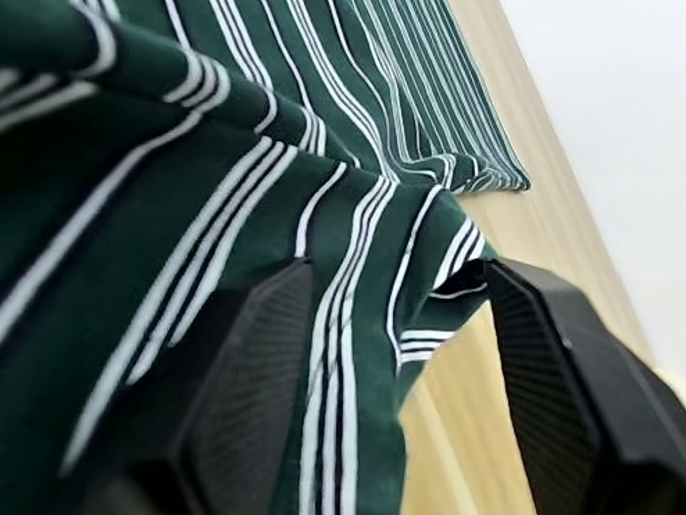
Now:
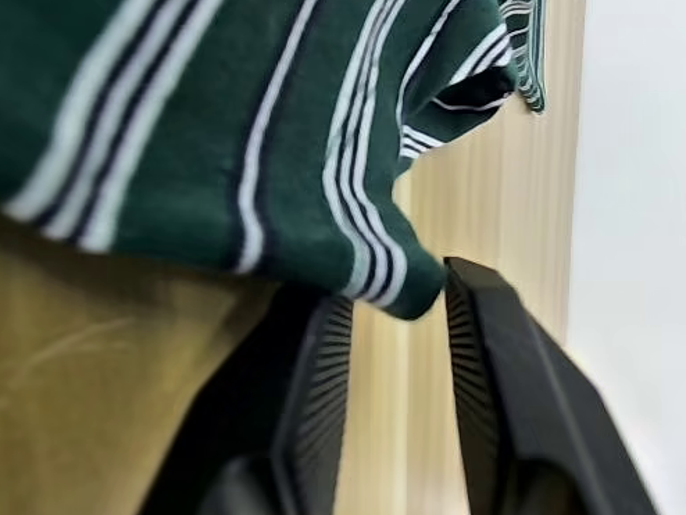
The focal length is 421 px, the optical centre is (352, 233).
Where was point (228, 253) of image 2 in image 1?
out of view
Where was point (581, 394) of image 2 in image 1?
on the gripper
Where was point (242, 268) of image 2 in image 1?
out of view
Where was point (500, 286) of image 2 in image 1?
on the gripper
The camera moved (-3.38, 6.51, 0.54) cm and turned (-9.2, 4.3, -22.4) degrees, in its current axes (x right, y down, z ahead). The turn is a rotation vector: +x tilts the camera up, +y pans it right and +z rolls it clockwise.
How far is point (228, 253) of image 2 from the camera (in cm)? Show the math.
Same point in image 1: out of view, so can't triangulate
Depth by eye ≈ 7.1 cm
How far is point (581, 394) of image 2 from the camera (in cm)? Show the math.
Same point in image 1: it moves with the camera, so can't triangulate
Depth by eye ≈ 6.2 cm
